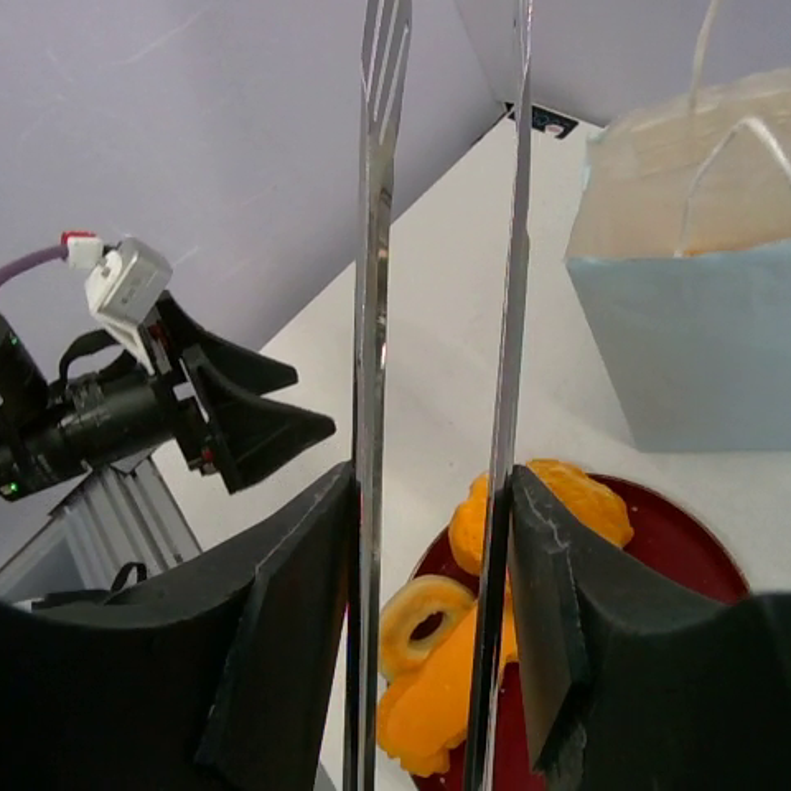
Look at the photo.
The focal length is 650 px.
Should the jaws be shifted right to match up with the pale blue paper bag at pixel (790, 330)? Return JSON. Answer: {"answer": true}
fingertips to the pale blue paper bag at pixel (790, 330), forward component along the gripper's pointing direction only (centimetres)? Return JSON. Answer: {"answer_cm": 19.9}
